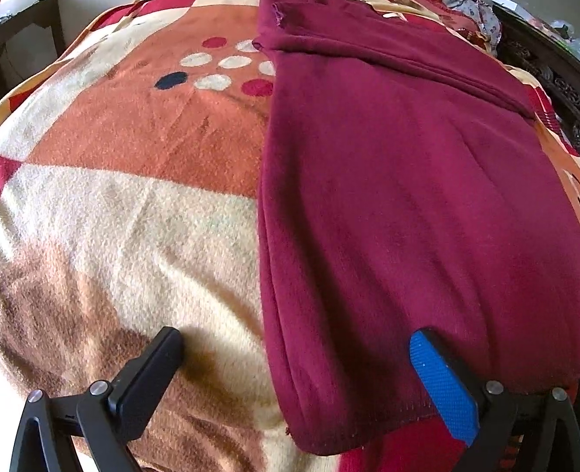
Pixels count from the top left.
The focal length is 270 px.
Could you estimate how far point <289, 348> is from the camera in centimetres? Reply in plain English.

Close to 10.0 centimeters.

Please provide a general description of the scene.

A maroon garment is laid over a patterned covering in cream, orange, brown and red, which also bears a cluster of coloured spots. Two black gripper fingers reach in from the bottom corners, and the inner face of the right one is blue. Parts of dark furniture are visible at the upper edges.

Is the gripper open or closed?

The gripper is open, with its two fingers spread widely apart.

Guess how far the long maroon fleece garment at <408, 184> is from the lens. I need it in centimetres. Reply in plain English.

The long maroon fleece garment at <408, 184> sits about 15.0 centimeters away.

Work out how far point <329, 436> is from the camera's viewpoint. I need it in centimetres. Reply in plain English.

Point <329, 436> sits about 8.3 centimeters away.

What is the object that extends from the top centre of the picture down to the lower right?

It is a maroon piece of soft fabric that appears to be a garment.

